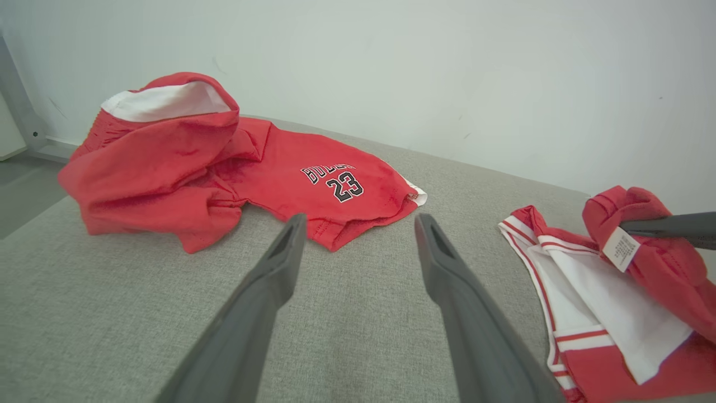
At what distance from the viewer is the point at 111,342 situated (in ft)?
0.52

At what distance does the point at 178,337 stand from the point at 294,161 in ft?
0.63

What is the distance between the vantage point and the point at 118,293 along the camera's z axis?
0.18 m

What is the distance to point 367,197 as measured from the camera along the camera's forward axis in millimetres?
288

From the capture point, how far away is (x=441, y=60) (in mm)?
553

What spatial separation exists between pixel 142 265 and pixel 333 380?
16.1 centimetres

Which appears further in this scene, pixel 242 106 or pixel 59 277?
pixel 242 106

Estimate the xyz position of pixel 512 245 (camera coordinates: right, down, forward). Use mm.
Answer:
(161, 55, 279)

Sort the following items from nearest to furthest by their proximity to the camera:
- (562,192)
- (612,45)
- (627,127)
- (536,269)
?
1. (536,269)
2. (562,192)
3. (612,45)
4. (627,127)

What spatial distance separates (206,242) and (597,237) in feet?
1.09

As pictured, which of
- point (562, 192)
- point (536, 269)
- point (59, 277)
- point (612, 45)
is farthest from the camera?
point (612, 45)

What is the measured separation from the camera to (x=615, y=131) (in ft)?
1.97

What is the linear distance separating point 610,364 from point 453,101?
0.52m

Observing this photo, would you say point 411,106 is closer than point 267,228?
No

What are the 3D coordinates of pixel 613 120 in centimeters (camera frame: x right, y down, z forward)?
(57.5, -16.1, 58.7)

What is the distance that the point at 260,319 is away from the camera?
69 mm

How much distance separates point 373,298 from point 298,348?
64 millimetres

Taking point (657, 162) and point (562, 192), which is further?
point (657, 162)

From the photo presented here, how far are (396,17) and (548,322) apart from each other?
0.54 meters

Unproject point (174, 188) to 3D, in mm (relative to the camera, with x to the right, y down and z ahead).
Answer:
(-140, -3, 209)

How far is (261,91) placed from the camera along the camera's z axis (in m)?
0.62

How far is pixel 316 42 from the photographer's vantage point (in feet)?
1.82

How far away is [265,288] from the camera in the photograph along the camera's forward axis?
0.07 meters
